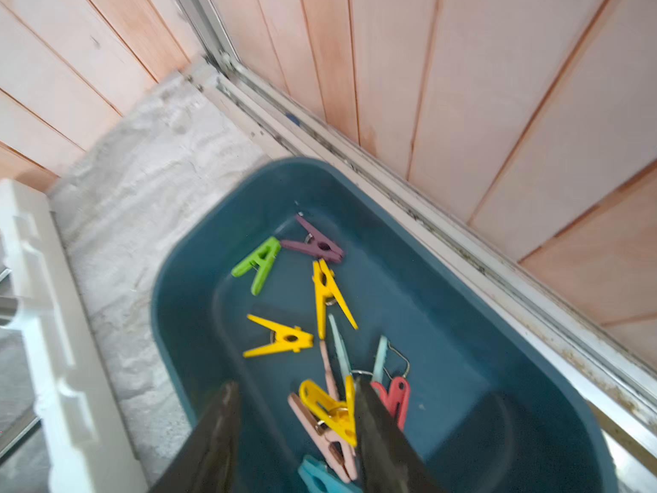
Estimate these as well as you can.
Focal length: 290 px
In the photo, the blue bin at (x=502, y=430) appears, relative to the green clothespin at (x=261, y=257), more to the right.
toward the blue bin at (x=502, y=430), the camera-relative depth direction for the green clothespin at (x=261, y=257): closer
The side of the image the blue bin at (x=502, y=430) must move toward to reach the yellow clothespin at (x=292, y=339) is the left.
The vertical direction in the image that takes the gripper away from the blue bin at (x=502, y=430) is up.
